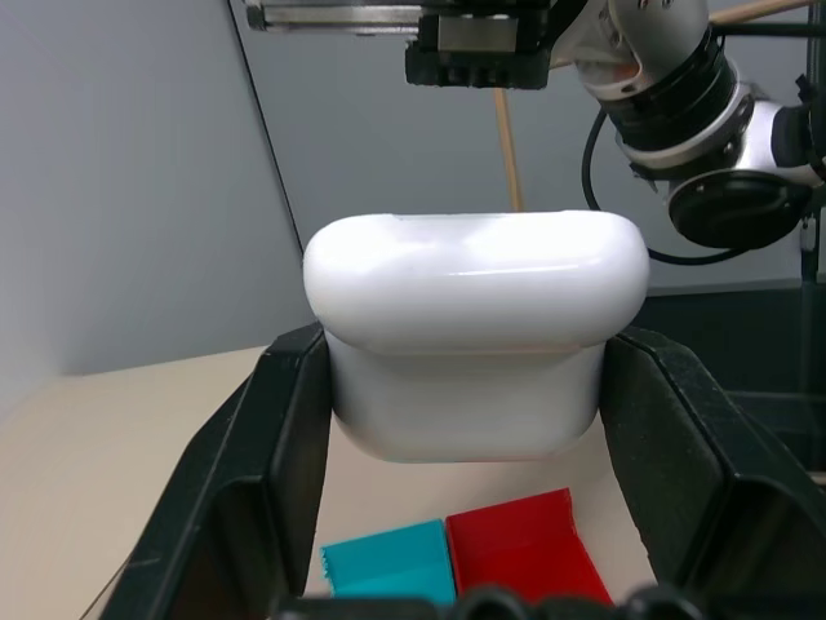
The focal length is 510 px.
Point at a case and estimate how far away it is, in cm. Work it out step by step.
Pixel: (475, 335)
Edges: (326, 340), (614, 334)
Apparent size = sqrt((614 - 326)^2 + (340 - 334)^2) = 288 px
True size: about 4.6 cm
Distance = focal length * true size / apparent size = 510 * 4.6 / 288 = 8.1 cm
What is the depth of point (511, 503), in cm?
28.0
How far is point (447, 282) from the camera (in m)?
0.072
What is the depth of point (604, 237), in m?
0.073
